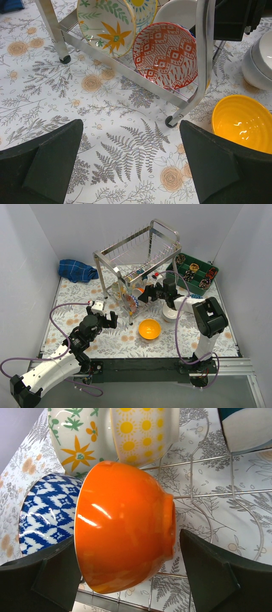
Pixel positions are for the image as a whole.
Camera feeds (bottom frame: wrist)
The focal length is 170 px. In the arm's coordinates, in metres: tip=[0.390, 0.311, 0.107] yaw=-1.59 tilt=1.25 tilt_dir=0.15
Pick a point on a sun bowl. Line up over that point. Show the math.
Sun bowl: at (140, 433)
Where the gripper would land: (134, 533)
Error right in the picture ≈ 0.020 m
Error up in the picture ≈ 0.080 m
Picture right, in the arm's axes = (cos(yaw), sin(yaw)) = (cos(-1.59), sin(-1.59)) = (-0.019, -1.000)
Picture up, in the arm's axes = (-sin(yaw), cos(yaw)) = (1.000, -0.019)
Move = error right × picture right + error up × picture up = 0.020 × (-0.019, -1.000) + 0.080 × (1.000, -0.019) = (0.080, -0.022) m
Goal = tip + move = (0.390, 0.311) + (0.080, -0.022) = (0.470, 0.289) m
Length of the move = √(0.080² + (-0.022)²) = 0.083 m
Lined up to begin with (within 0.02 m)? 0.083 ≥ 0.02, so no
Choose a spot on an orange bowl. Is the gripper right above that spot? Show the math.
Orange bowl: at (123, 548)
Where the gripper would land: (134, 533)
Error right in the picture ≈ 0.014 m, ignoring height (the point only appears left of the landing spot because of the viewpoint)
Error up in the picture ≈ -0.019 m
Picture right, in the arm's axes = (cos(yaw), sin(yaw)) = (cos(-1.59), sin(-1.59)) = (-0.019, -1.000)
Picture up, in the arm's axes = (-sin(yaw), cos(yaw)) = (1.000, -0.019)
Move = error right × picture right + error up × picture up = 0.014 × (-0.019, -1.000) + (-0.019) × (1.000, -0.019) = (-0.019, -0.014) m
Goal = tip + move = (0.390, 0.311) + (-0.019, -0.014) = (0.371, 0.297) m
Length of the move = √((-0.019)² + (-0.014)²) = 0.024 m
Lined up (within 0.02 m)? 0.024 ≥ 0.02, so no
